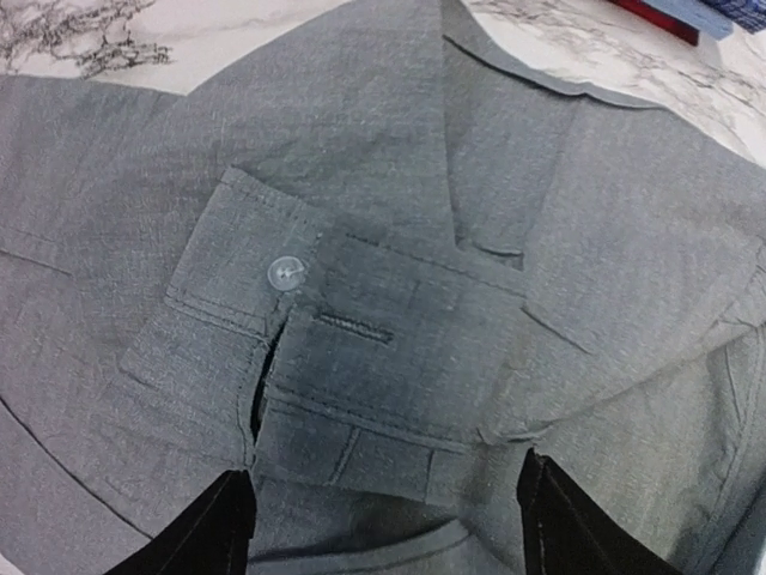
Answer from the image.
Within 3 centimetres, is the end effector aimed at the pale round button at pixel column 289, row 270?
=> No.
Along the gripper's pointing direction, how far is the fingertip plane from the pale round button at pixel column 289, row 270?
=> 6.1 centimetres.
